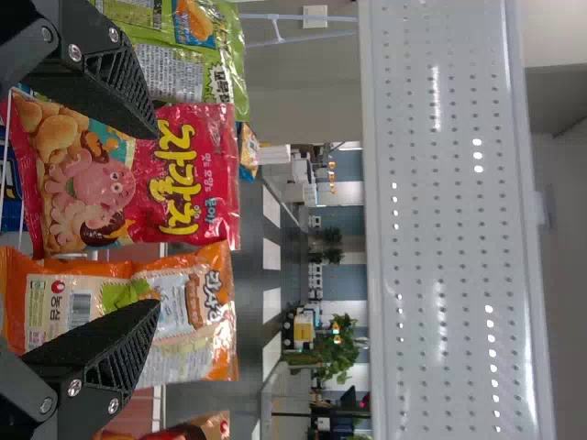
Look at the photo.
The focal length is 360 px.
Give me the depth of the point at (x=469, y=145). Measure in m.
The camera is 0.421 m from the point at (x=469, y=145).
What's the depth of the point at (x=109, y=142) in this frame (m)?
Close to 0.370 m.
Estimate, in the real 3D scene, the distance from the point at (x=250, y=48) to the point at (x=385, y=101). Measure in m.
Just about 1.526 m.
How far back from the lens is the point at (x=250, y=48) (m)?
1.754 m.
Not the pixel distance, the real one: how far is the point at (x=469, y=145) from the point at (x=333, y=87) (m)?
Close to 1.446 m.
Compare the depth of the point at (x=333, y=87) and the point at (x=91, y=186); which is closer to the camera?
The point at (x=91, y=186) is nearer the lens.
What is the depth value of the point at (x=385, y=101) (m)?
Somewhere near 0.435 m.
